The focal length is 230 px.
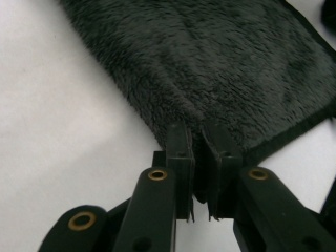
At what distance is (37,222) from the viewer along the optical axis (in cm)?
9.8

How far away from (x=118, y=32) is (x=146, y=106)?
0.136 feet

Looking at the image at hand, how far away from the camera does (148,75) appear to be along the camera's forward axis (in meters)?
0.10

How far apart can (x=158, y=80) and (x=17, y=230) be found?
8.8 centimetres

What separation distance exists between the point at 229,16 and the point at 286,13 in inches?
2.43

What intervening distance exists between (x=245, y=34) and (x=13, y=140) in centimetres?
15.8

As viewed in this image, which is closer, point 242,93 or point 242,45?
point 242,93

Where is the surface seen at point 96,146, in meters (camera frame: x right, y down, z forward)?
(-0.036, 0.010, 0.115)

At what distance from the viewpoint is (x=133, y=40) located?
0.11 meters

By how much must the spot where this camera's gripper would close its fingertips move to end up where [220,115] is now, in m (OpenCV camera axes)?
(0.016, -0.013, 0.005)

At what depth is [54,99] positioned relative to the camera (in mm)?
119

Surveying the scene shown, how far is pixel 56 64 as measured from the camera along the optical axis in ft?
0.41

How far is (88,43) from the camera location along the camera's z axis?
0.12 meters

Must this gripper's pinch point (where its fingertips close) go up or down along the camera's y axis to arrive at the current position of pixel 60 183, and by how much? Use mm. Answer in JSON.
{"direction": "down", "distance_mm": 19}

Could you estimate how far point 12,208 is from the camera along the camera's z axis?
97mm

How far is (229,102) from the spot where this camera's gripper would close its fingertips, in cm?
3.3

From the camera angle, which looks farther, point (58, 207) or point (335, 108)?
point (335, 108)

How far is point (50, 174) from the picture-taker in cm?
10.5

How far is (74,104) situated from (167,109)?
53 millimetres

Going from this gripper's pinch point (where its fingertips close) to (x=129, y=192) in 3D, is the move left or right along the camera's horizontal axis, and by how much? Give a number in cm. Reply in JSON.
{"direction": "left", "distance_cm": 3.0}

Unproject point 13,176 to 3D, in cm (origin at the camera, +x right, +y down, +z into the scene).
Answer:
(-6.9, 2.3, 10.2)

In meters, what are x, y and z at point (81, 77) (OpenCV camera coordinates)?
(-0.048, -0.027, 0.127)

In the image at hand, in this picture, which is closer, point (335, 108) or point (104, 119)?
point (104, 119)

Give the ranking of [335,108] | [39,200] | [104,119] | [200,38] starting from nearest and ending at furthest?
[39,200], [104,119], [200,38], [335,108]

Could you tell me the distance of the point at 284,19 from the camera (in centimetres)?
18.4

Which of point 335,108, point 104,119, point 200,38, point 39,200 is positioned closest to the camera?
point 39,200

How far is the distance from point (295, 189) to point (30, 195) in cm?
13.9
